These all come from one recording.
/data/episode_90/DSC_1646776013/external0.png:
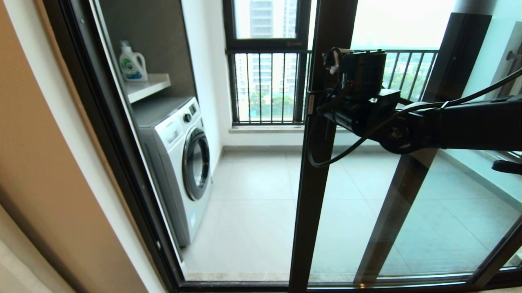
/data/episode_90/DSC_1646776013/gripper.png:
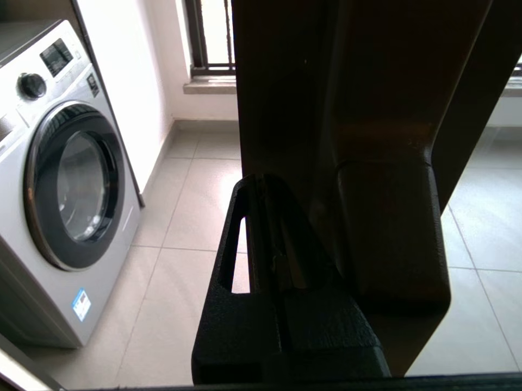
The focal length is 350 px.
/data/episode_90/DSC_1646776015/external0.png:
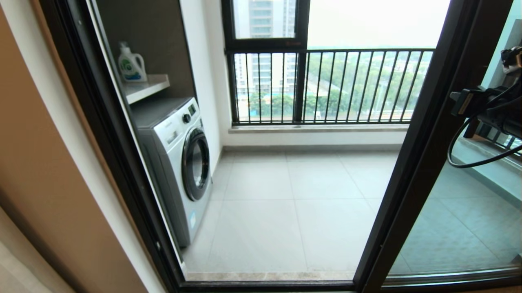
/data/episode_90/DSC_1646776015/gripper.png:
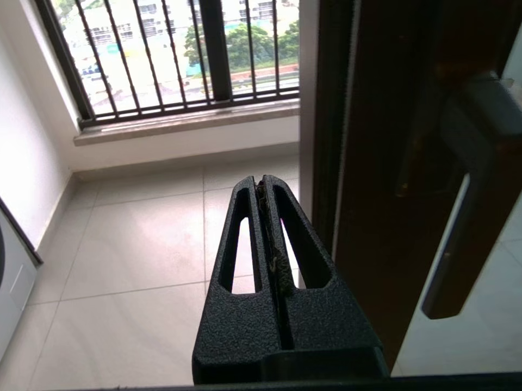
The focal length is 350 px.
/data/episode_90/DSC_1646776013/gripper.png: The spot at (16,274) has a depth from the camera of 31.1 in.
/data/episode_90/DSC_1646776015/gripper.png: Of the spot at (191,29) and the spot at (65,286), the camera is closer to the spot at (65,286).
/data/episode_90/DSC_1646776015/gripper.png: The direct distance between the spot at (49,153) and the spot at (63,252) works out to 20.5 in.
